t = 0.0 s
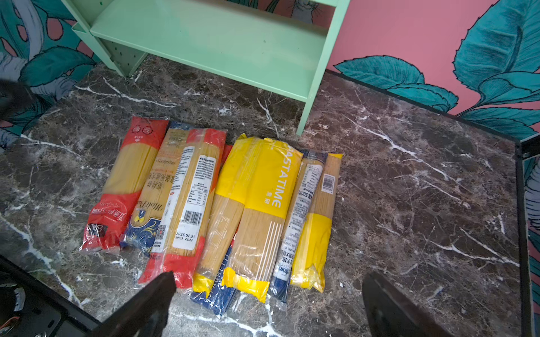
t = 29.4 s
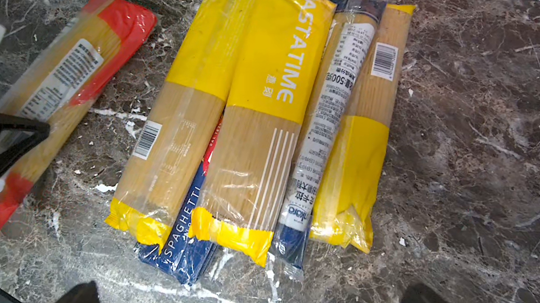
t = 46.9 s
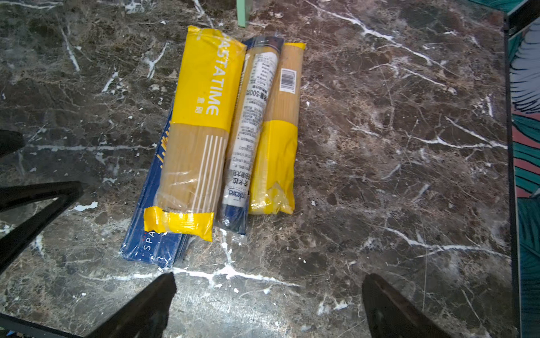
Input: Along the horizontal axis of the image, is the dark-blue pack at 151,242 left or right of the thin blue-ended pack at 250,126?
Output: left
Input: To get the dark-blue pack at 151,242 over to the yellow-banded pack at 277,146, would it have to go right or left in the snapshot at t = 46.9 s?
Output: right
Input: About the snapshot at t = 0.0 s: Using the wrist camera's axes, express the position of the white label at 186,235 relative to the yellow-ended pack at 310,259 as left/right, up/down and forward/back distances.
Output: 21.0cm to the left, 4.6cm up, 2.3cm back
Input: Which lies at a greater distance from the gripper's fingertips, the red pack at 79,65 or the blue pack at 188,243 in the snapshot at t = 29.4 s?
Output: the red pack
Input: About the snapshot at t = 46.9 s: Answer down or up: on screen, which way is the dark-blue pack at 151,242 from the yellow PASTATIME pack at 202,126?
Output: down
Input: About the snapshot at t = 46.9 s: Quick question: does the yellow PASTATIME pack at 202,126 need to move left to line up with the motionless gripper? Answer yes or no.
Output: no
